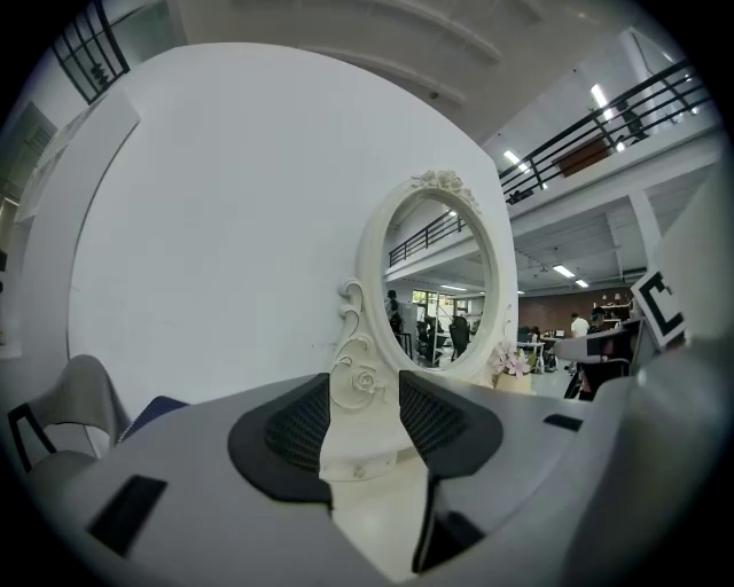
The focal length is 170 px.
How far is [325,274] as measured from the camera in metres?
0.409

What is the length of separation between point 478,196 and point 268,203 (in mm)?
800

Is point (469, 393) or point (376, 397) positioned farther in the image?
point (376, 397)

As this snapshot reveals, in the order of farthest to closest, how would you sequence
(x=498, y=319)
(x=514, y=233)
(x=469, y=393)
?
(x=514, y=233) > (x=498, y=319) > (x=469, y=393)

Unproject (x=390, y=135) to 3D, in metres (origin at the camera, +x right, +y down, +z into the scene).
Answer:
(0.092, -0.571, 0.507)

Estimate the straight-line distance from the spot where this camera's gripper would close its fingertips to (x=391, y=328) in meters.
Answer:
0.304

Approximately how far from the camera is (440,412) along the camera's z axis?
62 mm

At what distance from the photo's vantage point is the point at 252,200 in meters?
0.363

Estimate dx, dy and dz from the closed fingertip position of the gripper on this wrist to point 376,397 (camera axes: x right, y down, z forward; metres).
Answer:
(0.020, 0.209, 0.278)

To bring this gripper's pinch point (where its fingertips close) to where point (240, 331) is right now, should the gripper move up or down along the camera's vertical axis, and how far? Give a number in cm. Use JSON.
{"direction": "down", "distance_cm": 4.0}

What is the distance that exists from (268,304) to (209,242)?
8.63 inches

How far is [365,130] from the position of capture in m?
0.478

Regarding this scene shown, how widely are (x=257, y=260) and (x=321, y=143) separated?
40.1 centimetres

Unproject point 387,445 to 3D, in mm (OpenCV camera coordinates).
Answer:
(56, 397, 356)

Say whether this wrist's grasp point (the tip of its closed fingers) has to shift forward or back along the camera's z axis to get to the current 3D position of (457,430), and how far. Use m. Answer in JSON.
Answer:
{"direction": "back", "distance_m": 0.060}

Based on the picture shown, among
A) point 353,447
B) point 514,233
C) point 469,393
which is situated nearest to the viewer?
point 469,393

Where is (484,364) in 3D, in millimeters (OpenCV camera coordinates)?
(403, 247, 494)

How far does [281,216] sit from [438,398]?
0.459 m

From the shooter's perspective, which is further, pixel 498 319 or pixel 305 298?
pixel 498 319

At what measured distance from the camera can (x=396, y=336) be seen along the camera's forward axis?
41.2cm

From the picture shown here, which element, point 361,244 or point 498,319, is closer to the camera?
point 361,244

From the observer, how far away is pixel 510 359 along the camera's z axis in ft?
1.433

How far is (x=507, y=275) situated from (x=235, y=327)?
945 millimetres

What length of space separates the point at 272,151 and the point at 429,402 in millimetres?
624

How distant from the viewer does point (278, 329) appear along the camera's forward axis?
37.0 cm

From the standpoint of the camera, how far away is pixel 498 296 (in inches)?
20.82

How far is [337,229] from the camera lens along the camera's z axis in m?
0.423
